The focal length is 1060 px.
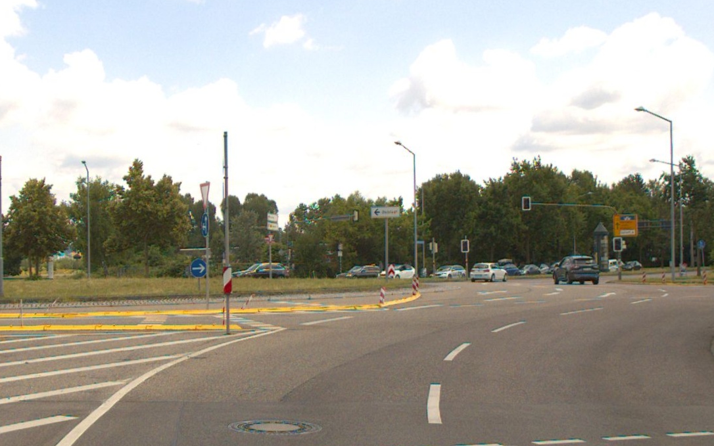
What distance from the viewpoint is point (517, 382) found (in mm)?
13304

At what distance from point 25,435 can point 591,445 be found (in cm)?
477

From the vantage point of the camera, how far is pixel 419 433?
9.26 metres

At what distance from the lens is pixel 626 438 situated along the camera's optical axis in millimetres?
9369

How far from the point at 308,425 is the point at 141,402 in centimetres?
222

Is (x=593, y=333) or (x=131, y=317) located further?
(x=131, y=317)

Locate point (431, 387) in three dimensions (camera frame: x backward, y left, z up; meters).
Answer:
(-12.57, -0.88, -1.86)

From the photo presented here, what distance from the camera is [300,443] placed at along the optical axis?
8.61 metres

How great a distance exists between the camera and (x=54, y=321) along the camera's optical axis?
23.6 meters

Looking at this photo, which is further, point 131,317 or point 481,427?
point 131,317

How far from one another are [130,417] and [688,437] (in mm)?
5024

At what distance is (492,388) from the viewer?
1258 centimetres

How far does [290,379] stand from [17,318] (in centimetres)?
1327

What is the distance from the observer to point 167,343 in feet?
58.6

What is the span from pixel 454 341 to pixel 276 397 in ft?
26.7

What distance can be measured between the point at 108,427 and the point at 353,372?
5.15 metres

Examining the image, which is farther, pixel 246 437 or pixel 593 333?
pixel 593 333

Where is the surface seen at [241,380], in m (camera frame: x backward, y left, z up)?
(-12.99, 1.42, -1.85)

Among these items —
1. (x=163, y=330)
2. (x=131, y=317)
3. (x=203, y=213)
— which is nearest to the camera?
(x=163, y=330)

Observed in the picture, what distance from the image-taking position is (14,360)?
582 inches

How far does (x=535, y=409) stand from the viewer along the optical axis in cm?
1089

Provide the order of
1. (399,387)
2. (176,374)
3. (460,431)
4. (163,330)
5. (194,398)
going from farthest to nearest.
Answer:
(163,330), (176,374), (399,387), (194,398), (460,431)

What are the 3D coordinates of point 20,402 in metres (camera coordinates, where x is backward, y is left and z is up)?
(-10.70, 3.46, -1.76)
